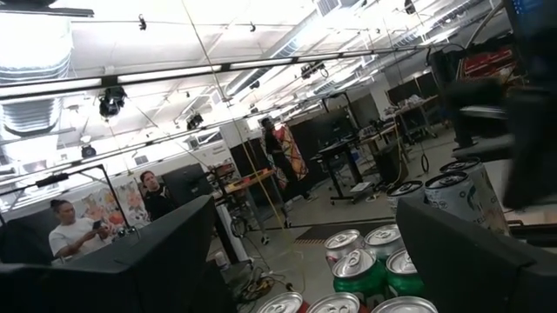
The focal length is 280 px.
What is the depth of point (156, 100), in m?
4.627
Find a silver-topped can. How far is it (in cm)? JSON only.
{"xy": [451, 192], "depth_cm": 34.2}
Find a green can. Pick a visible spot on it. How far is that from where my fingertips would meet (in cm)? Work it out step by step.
Where the fingertips would meet: pixel (307, 208), depth ≈ 11.0 cm
Green can: pixel (359, 272), depth ≈ 29.7 cm
Forward = object depth − fingertip depth = 29.7 − 11.0 = 18.7 cm
Right of the fingertips ≈ 7.2 cm
Down from the fingertips ≈ 10.1 cm
Total distance = √(forward² + right² + down²) = √(18.7² + 7.2² + 10.1²) = 22.4 cm
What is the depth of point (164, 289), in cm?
7.1
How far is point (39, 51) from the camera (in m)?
2.126
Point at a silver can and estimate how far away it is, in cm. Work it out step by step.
Location: (345, 242)
Edge pixels: (326, 256), (359, 233)
Apparent size = √((359 − 326)² + (256 − 233)²) = 40 px
Actual size ≈ 5.8 cm
Depth = focal length × actual size / apparent size = 280 × 5.8 / 40 = 40.6 cm
